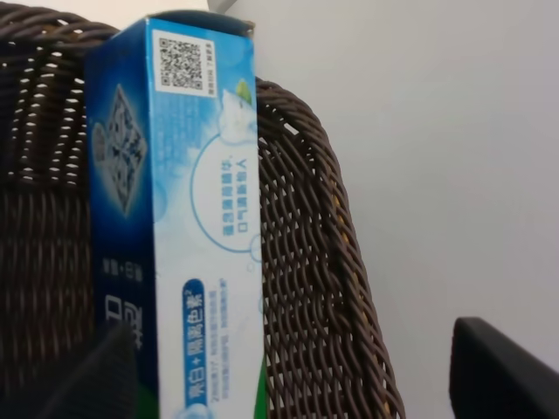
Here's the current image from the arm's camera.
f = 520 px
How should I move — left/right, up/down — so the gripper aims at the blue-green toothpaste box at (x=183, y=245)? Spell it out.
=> Left thirty-four millimetres / up three millimetres.
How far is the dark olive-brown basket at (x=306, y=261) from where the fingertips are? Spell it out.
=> One hundred forty-nine millimetres.
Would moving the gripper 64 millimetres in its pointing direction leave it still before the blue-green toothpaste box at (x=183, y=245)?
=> No.
